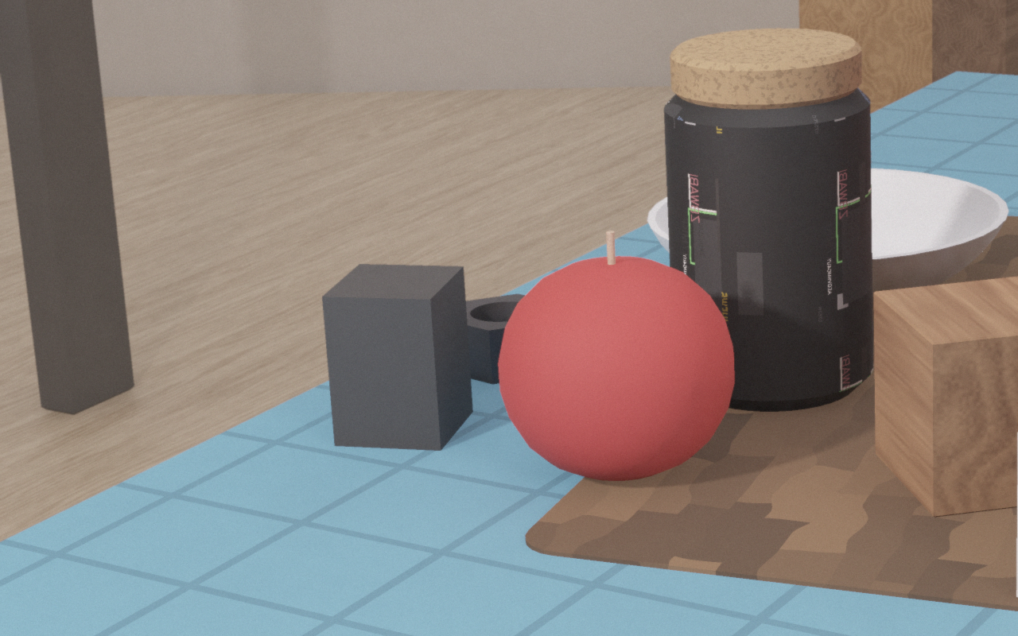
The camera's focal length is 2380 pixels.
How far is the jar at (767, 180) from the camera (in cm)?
80.8
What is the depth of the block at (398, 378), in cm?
81.9
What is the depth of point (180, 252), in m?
3.474
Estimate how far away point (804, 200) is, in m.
0.775
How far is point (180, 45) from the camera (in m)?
4.523
